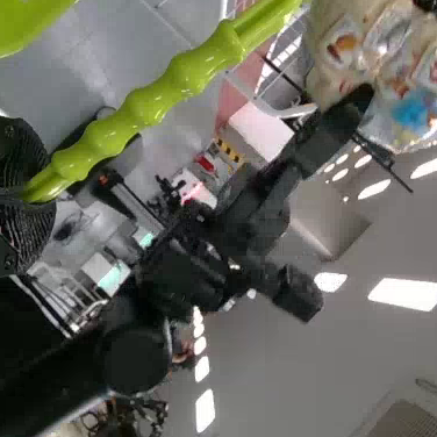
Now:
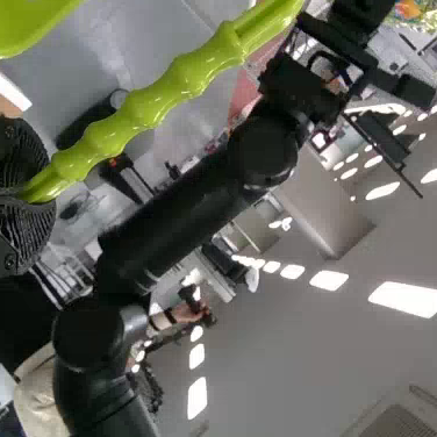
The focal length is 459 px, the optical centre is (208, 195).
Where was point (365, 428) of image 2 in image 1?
[374, 426]
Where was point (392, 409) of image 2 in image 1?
[399, 404]
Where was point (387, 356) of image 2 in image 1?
[391, 352]
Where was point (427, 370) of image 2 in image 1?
[430, 363]
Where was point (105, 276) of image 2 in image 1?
moved
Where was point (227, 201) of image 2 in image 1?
moved
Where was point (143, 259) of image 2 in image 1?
moved
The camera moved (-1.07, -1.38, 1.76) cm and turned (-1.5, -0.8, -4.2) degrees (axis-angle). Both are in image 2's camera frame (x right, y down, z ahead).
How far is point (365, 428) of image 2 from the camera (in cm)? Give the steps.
Same point in image 1: (374, 426)
Lens distortion: small
With the camera's turn undone = (374, 426) rotated by (1.5, 0.8, 4.2) degrees = (362, 424)
Parallax in y = 424 - 428 = -4 px, too small to triangulate
Depth by eye ≈ 281.9 cm
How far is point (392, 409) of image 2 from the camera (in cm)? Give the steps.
Same point in image 1: (399, 404)
Lens distortion: small
With the camera's turn undone = (399, 404) rotated by (1.5, 0.8, 4.2) degrees = (389, 404)
Parallax in y = 404 - 409 = -5 px, too small to triangulate
Depth by eye ≈ 277.3 cm
